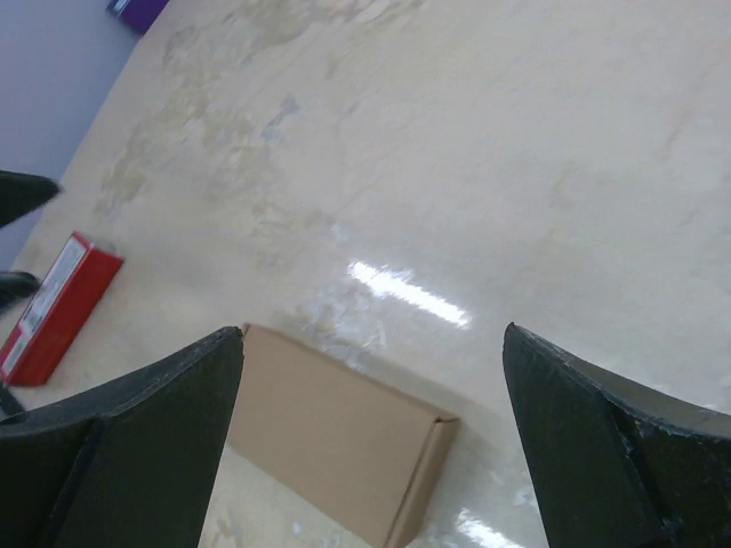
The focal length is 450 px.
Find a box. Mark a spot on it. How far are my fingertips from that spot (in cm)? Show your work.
Where the fingertips would meet: pixel (370, 335), depth: about 14.9 cm
Box: pixel (356, 445), depth: about 30.6 cm
Ahead = object depth - fingertip depth = 30.6 - 14.9 = 15.7 cm
Right of the fingertips: about -1.1 cm
Down from the fingertips: about 9.5 cm
Distance = sqrt(ahead^2 + right^2 + down^2) = sqrt(15.7^2 + (-1.1)^2 + 9.5^2) = 18.4 cm
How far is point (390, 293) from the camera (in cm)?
38.0
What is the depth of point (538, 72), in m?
0.38
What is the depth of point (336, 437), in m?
0.31
